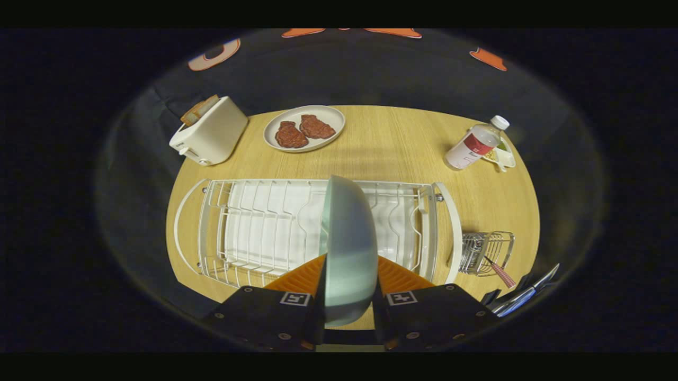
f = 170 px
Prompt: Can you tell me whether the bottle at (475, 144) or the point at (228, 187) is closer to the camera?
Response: bottle at (475, 144)

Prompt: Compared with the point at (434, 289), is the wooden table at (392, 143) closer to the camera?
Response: no

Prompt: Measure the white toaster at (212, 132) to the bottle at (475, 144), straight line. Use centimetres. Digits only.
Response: 55

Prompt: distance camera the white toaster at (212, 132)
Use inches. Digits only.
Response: 12

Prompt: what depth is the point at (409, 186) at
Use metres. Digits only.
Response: 0.30

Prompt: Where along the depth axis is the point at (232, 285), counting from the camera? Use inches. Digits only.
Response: 11

